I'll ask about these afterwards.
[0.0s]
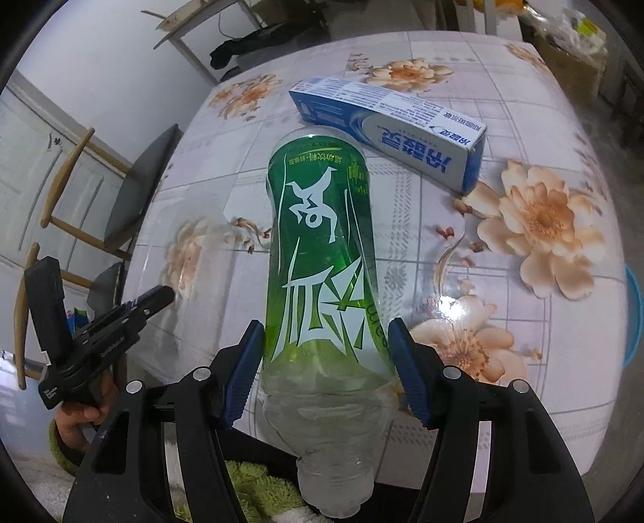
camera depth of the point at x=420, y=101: 14.9cm.
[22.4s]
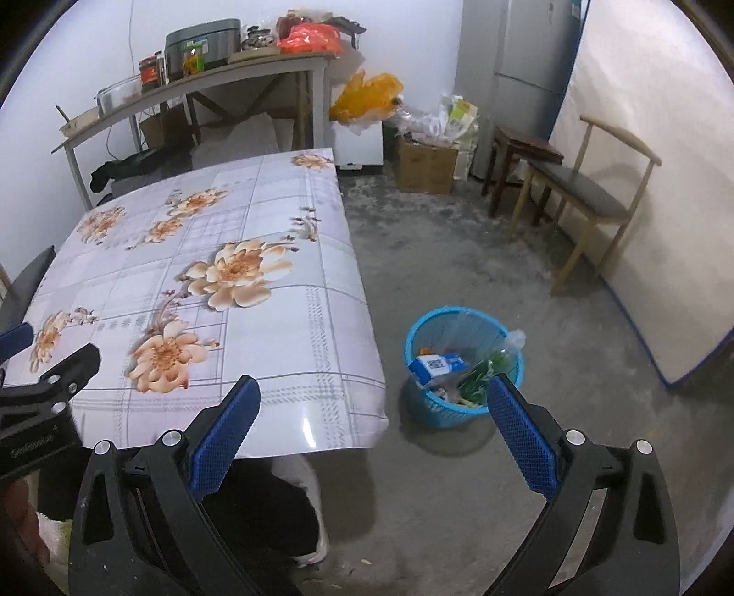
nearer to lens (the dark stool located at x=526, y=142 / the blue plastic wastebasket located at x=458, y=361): The blue plastic wastebasket.
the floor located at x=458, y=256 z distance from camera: 108.0cm.
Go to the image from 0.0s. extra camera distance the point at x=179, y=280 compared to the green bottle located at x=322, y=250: 12.1cm.
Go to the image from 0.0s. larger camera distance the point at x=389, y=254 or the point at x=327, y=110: The point at x=327, y=110.
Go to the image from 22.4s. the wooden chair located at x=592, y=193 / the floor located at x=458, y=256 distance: 61.1cm.
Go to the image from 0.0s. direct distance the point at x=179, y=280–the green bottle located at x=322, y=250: 20.4cm.
